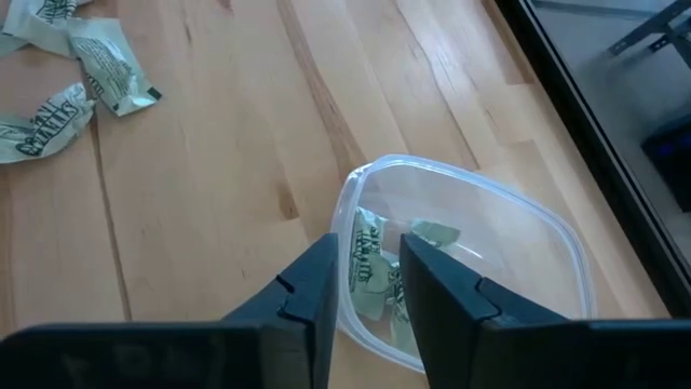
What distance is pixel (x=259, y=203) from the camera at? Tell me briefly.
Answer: 19 centimetres from the camera.
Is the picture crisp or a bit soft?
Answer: A bit soft
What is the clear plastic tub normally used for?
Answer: Storing food or small items
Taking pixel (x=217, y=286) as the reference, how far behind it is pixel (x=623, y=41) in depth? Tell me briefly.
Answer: By about 221 centimetres.
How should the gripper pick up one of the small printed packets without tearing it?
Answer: Pinch it gently across the middle and lift it slowly.
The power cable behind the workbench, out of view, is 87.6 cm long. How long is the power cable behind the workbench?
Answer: 87.6 cm
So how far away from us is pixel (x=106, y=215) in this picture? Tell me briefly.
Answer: About 16 centimetres from the camera.
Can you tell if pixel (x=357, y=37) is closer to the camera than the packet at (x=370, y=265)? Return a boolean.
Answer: False
